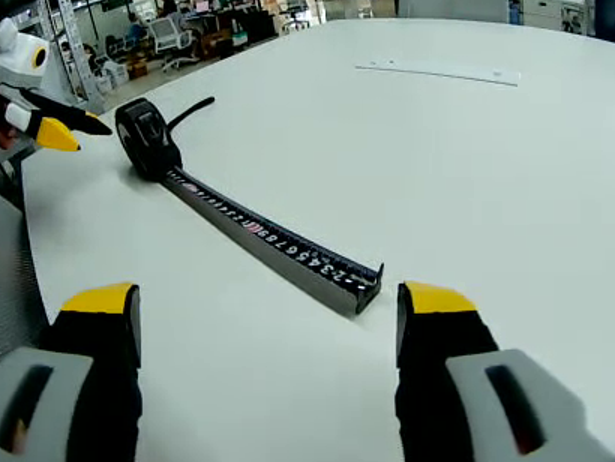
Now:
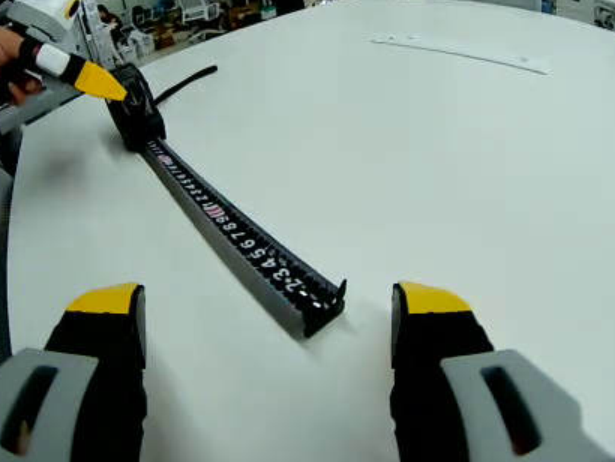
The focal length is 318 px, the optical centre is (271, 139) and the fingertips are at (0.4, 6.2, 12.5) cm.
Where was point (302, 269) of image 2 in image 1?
[343, 262]
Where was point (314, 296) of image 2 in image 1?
[358, 281]
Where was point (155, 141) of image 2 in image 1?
[174, 171]
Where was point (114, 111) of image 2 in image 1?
[128, 145]
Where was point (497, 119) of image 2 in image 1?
[480, 131]
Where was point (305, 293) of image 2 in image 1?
[350, 280]
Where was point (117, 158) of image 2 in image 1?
[136, 188]
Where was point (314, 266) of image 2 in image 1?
[352, 258]
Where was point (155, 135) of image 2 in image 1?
[173, 165]
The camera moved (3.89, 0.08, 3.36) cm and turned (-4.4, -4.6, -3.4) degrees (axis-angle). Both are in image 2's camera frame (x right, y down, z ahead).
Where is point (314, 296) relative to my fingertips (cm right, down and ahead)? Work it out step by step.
In image 1: (358, 281)
Lens distortion: too large to triangulate
Estimated depth: about 12.8 cm
Right of the camera: about 1.9 cm
Down from the camera: about 7.0 cm
Offset = (right, down, depth) - fingertips = (1.9, 7.0, 12.8) - (0.4, 6.2, 12.5) = (1.5, 0.8, 0.3) cm
Would closing now pinch that exact spot? yes
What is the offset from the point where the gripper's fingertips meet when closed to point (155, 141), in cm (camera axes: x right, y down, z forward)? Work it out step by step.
In image 1: (174, 171)
Lens distortion: small
Without the rotation = (174, 171) rotated by (4.4, 4.6, 3.4) degrees = (201, 141)
Parallax in x = 201 - 155 = 46 px
Pixels from centre = 201 - 271 = -70 px
Depth = (focal length * move right - pixels from centre * move ahead) / parallax = (318 * 3.89 - (-70) * 3.36) / 46 = (1237.02 - (-235.2)) / 46 = 1472.22 / 46 = 32.0 cm
Right of the camera: about -12.2 cm
Down from the camera: about 0.3 cm
Offset = (right, down, depth) - fingertips = (-12.2, 0.3, 32.0) - (0.4, 6.2, 12.5) = (-12.6, -5.9, 19.5) cm
Would closing now pinch that exact spot? no
